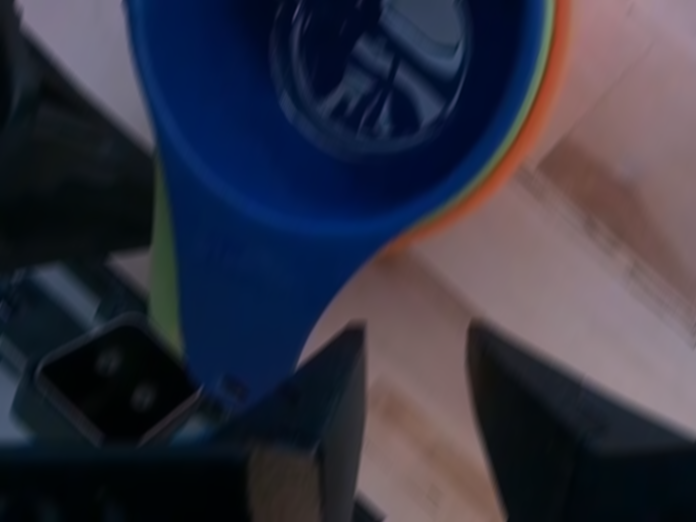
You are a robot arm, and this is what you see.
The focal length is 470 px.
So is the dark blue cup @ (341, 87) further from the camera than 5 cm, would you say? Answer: Yes.
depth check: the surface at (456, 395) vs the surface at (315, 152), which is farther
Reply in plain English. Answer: That's the surface at (456, 395).
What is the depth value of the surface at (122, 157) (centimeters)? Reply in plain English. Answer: Somewhere near 13.1 cm.
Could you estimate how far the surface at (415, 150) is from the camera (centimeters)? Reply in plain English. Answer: The surface at (415, 150) sits about 11.8 cm away.
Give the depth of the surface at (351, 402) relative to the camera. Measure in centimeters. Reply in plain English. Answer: It's 7.9 cm away.
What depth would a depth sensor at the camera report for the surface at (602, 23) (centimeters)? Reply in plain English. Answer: Roughly 11.2 cm.
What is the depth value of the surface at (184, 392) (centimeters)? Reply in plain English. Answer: Roughly 17.7 cm from the viewpoint.
